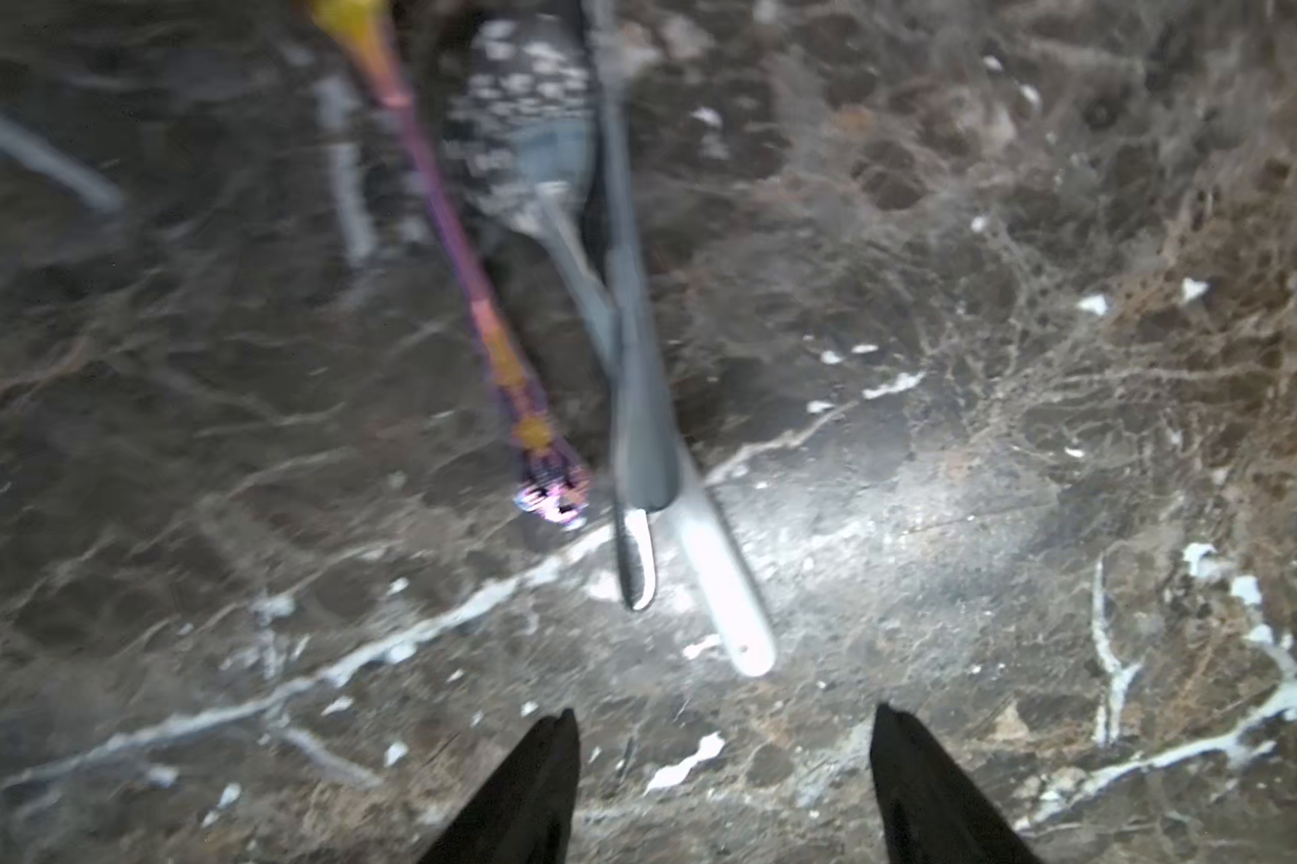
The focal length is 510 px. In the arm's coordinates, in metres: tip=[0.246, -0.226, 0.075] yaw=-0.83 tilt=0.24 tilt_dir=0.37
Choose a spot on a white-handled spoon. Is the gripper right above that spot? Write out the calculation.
White-handled spoon: at (722, 570)
Going straight down, the gripper lands at: (699, 575)
Gap right in the image: about 0.006 m
Gap up in the image: about 0.001 m
Image right, in the arm's axes = (cos(yaw), sin(yaw)) = (cos(-0.83), sin(-0.83)) = (0.675, -0.738)
Image up, in the arm's axes = (-sin(yaw), cos(yaw)) = (0.738, 0.675)
Move = gap right * image right + gap up * image up = 0.006 * (0.675, -0.738) + 0.001 * (0.738, 0.675) = (0.005, -0.004) m
Target = tip + move = (0.246, -0.226) + (0.005, -0.004) = (0.251, -0.230) m
Distance to move = sqrt(0.005^2 + (-0.004)^2) = 0.006 m
Lined up (within 0.02 m)? 0.006 < 0.02, so yes
